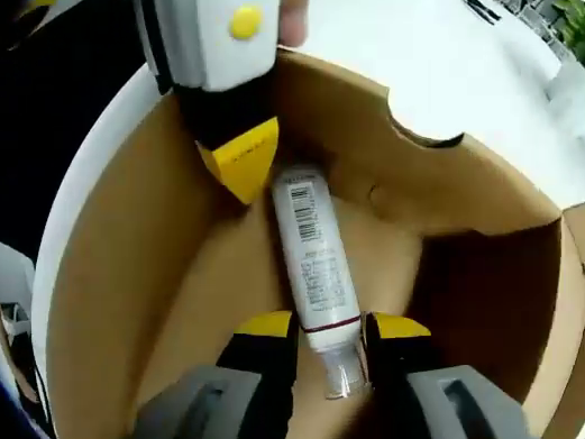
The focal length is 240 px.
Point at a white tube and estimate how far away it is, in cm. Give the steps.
Position in the image: (321, 284)
Edges: (292, 288), (349, 274)
Apparent size = √((349 − 292)² + (288 − 274)²) = 59 px
Real size ≈ 2.8 cm
Depth = focal length × real size ÷ apparent size = 240 × 2.8 ÷ 59 = 11.4 cm
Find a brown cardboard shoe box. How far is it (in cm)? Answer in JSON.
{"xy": [458, 247], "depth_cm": 12.6}
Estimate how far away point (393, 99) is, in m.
0.191
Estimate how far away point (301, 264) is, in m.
0.111
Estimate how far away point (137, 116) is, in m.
0.159
